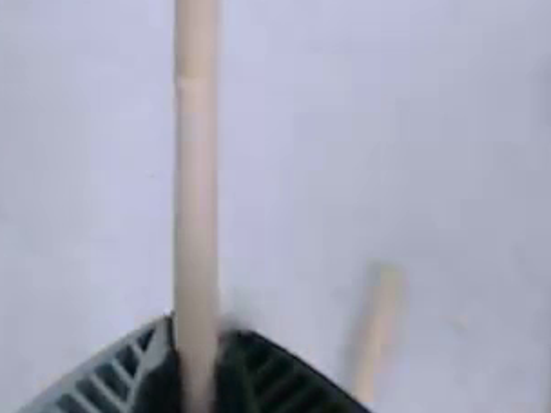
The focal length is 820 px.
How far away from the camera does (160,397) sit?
0.378 ft

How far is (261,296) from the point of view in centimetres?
22.4

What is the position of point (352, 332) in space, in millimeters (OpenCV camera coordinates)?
(21, 34, 222)

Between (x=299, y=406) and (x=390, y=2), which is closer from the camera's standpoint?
(x=299, y=406)

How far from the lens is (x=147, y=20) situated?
0.221 m

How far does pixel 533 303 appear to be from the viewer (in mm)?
217

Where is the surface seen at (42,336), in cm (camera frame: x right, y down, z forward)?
(-6.6, 3.7, 23.0)

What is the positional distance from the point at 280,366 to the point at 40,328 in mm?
129

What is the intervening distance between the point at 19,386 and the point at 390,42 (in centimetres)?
14.1

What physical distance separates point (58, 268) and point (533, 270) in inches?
5.06

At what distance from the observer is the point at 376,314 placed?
0.221 m

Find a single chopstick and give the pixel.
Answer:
(193,93)

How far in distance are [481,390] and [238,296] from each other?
0.226 ft

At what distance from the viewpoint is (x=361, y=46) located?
21.7cm

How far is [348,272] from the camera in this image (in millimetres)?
221

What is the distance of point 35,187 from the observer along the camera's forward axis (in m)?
0.227
